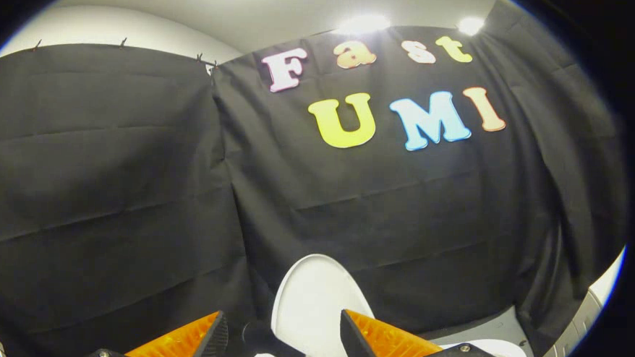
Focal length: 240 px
From where this photo was taken, how far away is the spot at pixel (474,246)? A rough figure will do.
Roughly 1009 millimetres.

How far into the scene is the black cloth wall at (105,199), counting from the camera? A rough figure will do.
The camera is 552 millimetres from the black cloth wall at (105,199).

Please tell me the depth of the spot at pixel (228,313) as seen from the camera. A rough figure will do.
The camera is 813 millimetres from the spot at pixel (228,313).

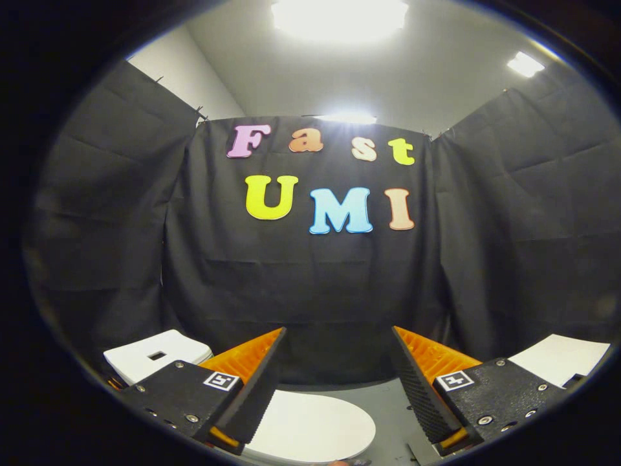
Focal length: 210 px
From where this photo was taken, how far away is the spot at pixel (217,123)? A rough figure will do.
Roughly 1359 millimetres.

How far into the scene is the spot at pixel (284,222), counting from the camera? A rough figure will do.
The camera is 1266 millimetres from the spot at pixel (284,222).

Please tell me the depth of the spot at pixel (292,309) as seen from the camera. A rough figure will do.
The camera is 1131 millimetres from the spot at pixel (292,309).

